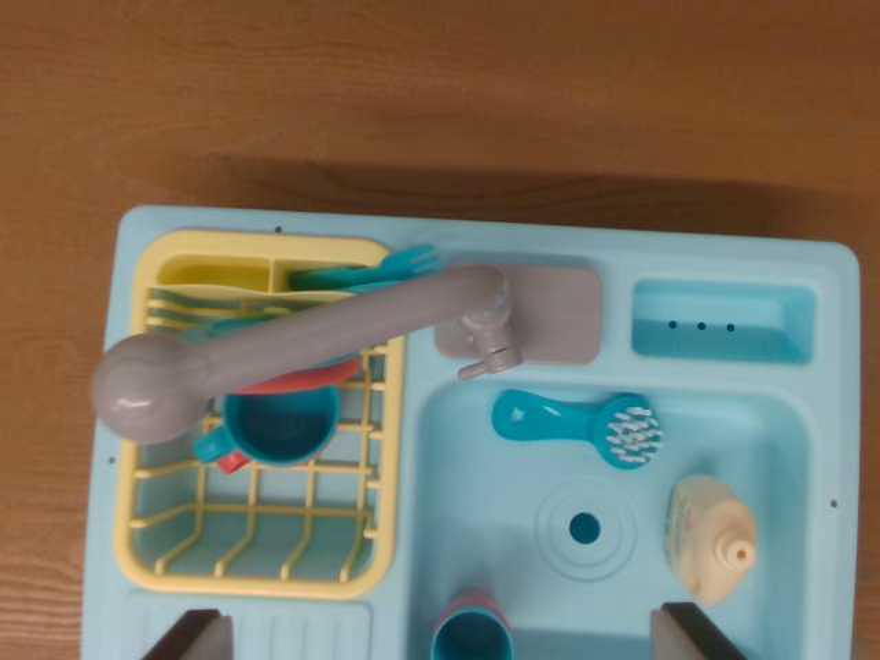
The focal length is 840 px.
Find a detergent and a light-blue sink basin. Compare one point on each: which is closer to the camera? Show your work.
Detergent: pixel (708, 539), depth ≈ 40.6 cm
Light-blue sink basin: pixel (469, 550), depth ≈ 48.4 cm
Compare the depths: 40.6 < 48.4
Closer: detergent
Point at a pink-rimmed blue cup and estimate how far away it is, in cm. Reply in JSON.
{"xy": [473, 630], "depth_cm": 46.7}
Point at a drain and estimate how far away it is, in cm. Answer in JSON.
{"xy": [585, 525], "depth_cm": 49.1}
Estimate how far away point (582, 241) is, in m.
0.43
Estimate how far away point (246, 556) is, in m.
0.45
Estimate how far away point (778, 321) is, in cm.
47.0
